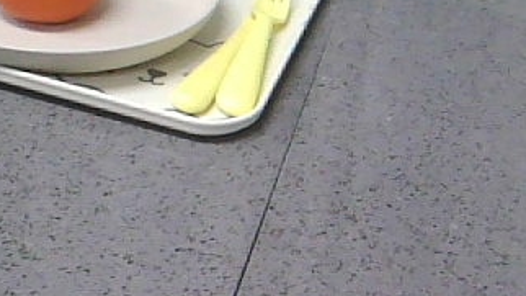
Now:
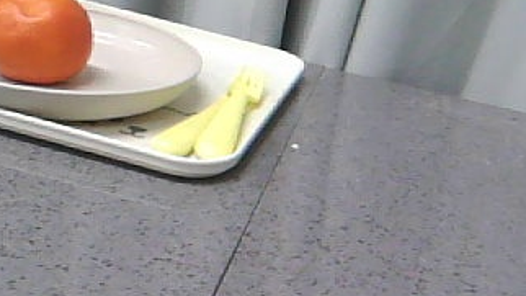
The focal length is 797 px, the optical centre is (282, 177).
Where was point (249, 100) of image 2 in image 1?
[274, 23]
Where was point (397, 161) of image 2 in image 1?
[432, 87]
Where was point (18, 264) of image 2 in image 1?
[40, 268]
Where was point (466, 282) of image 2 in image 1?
[497, 252]
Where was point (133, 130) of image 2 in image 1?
[152, 74]
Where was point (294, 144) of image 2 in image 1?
[323, 75]
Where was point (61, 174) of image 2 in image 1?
[79, 142]
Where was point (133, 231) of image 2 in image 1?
[153, 214]
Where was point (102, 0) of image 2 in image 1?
out of view
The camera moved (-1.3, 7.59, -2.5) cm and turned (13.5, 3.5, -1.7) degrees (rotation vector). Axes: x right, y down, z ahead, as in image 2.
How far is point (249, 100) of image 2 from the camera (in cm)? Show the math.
Match in image 1: (274, 23)
Lens distortion: small
Corrected for the turn = (274, 23) rotated by (-13.5, -3.5, 1.7) degrees = (227, 212)
Parallax in y = 212 - 100 = 112 px
Pixels from centre = 212 - 177 = 35 px
Depth = (focal length * move down - pixels from centre * move ahead) / parallax = (797 * 7.59 - 35 * (-2.5)) / 112 = (6049.23 - (-87.5)) / 112 = 6136.73 / 112 = 54.8 cm
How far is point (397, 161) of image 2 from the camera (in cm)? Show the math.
Match in image 1: (432, 87)
Lens distortion: small
Corrected for the turn = (432, 87) rotated by (-13.5, -3.5, 1.7) degrees = (382, 279)
Parallax in y = 279 - 161 = 118 px
Pixels from centre = 279 - 177 = 102 px
Depth = (focal length * move down - pixels from centre * move ahead) / parallax = (797 * 7.59 - 102 * (-2.5)) / 118 = (6049.23 - (-255)) / 118 = 6304.23 / 118 = 53.4 cm
